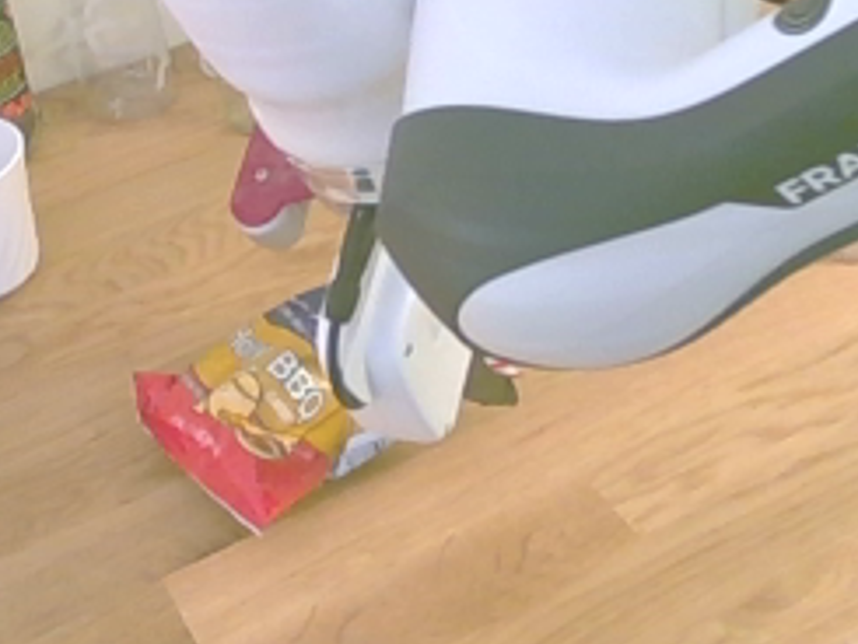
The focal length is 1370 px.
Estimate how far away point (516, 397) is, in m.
0.63
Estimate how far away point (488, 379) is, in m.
0.59
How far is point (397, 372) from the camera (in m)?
0.49
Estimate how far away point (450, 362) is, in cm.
52.7
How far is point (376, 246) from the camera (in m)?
0.49
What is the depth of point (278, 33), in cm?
39.4
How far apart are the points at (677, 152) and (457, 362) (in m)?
0.25
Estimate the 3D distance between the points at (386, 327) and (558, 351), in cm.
13.6
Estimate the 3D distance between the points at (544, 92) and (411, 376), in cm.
18.9
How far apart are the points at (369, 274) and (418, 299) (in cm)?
2.0
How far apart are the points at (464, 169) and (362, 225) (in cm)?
15.9
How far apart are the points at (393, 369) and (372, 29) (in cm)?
13.8
